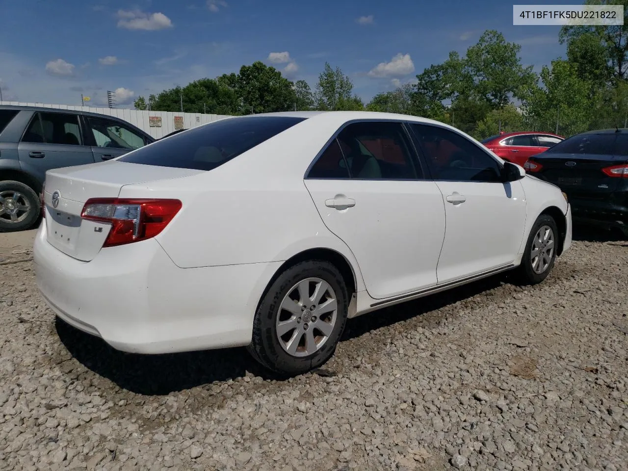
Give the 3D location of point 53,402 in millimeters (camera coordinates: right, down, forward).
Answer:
(-1397, 895, 2754)

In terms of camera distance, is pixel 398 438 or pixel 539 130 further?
pixel 539 130

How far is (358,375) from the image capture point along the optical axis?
3.16 meters

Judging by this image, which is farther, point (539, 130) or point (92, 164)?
point (539, 130)

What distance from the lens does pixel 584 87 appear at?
31.2 metres

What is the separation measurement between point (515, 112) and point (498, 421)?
160ft

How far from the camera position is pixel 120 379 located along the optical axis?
3008 millimetres

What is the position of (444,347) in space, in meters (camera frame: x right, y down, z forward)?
(0.91, 0.78, 3.57)

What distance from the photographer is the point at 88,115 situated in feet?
25.3

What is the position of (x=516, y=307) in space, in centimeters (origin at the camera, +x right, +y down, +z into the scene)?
(174, 62, 440)

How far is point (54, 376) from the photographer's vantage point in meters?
3.02

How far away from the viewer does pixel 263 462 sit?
2336 millimetres

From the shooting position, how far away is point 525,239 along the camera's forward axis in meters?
4.60

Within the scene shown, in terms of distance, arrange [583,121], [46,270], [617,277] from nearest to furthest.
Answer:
[46,270] < [617,277] < [583,121]

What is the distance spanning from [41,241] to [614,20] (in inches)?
2363

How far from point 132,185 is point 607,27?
204 feet

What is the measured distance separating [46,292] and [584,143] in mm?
7231

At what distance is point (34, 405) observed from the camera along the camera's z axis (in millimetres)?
2715

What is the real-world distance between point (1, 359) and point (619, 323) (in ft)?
14.5

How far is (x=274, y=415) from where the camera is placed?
2.71 m

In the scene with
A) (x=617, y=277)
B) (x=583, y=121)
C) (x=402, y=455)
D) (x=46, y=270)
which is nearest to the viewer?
(x=402, y=455)

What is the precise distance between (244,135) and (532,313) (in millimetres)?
2791

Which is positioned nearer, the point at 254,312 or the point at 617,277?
the point at 254,312
